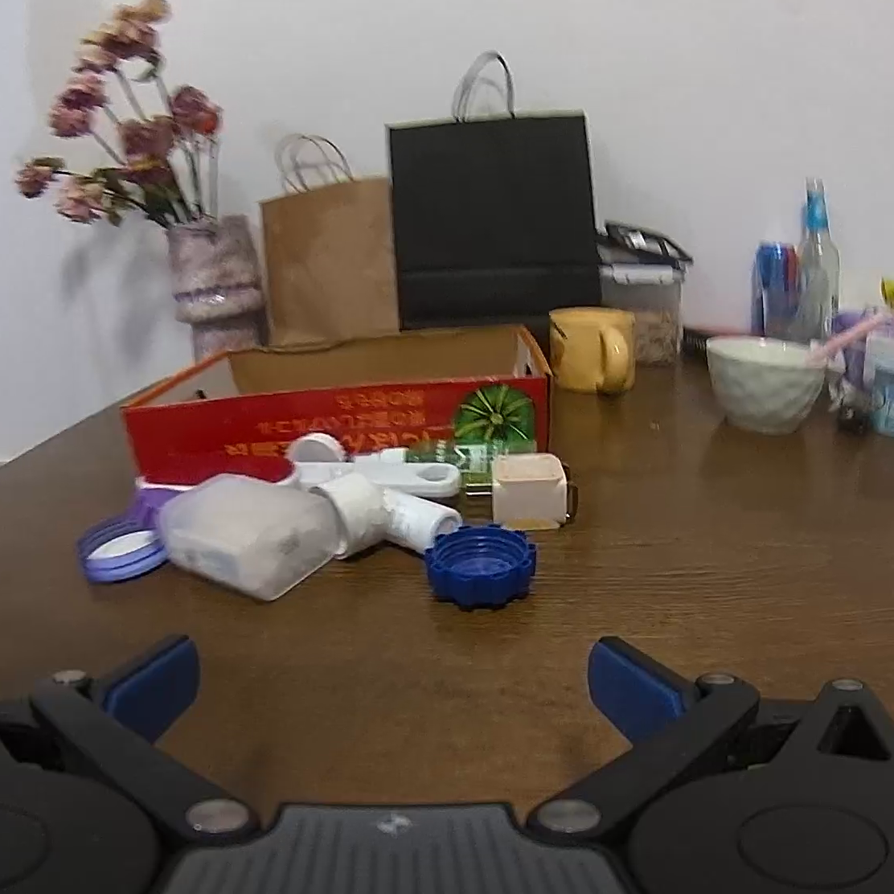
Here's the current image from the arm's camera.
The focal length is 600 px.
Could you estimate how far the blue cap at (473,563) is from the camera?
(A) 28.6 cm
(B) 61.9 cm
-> A
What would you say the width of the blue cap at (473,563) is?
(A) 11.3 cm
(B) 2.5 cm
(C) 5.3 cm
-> C
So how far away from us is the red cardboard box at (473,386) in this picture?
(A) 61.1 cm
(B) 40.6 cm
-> B
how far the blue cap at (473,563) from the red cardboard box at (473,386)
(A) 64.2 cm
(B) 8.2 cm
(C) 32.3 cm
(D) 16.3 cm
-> D
